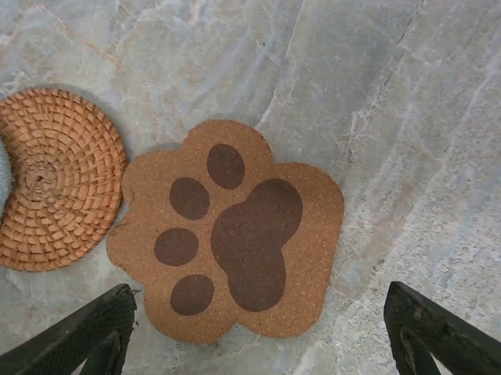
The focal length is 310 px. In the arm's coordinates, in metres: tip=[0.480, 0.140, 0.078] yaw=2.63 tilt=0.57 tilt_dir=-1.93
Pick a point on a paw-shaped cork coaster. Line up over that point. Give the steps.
Paw-shaped cork coaster: at (227, 236)
Going straight down, the gripper lands at: (271, 268)
Gap right in the picture ~ -0.023 m
Gap up in the picture ~ 0.016 m
Picture right, in the arm's axes = (cos(yaw), sin(yaw)) = (cos(2.63), sin(2.63)) = (-0.872, 0.490)
Picture up, in the arm's axes = (-sin(yaw), cos(yaw)) = (-0.490, -0.872)
Move = gap right * picture right + gap up * picture up = -0.023 * (-0.872, 0.490) + 0.016 * (-0.490, -0.872) = (0.012, -0.025) m
Target = tip + move = (0.480, 0.140) + (0.012, -0.025) = (0.492, 0.115) m
Distance to move = sqrt(0.012**2 + (-0.025)**2) = 0.028 m
Lined up before moving (within 0.02 m)? 0.028 >= 0.02, so no
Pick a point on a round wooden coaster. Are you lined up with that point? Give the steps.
Round wooden coaster: at (63, 144)
Going straight down, the gripper lands at: (271, 268)
Gap right in the picture ~ -0.119 m
Gap up in the picture ~ 0.069 m
Picture right, in the arm's axes = (cos(yaw), sin(yaw)) = (cos(2.63), sin(2.63)) = (-0.872, 0.490)
Picture up, in the arm's axes = (-sin(yaw), cos(yaw)) = (-0.490, -0.872)
Move = gap right * picture right + gap up * picture up = -0.119 * (-0.872, 0.490) + 0.069 * (-0.490, -0.872) = (0.070, -0.118) m
Target = tip + move = (0.480, 0.140) + (0.070, -0.118) = (0.550, 0.022) m
Distance to move = sqrt(0.070**2 + (-0.118)**2) = 0.137 m
Lined up (within 0.02 m)? 0.137 >= 0.02, so no
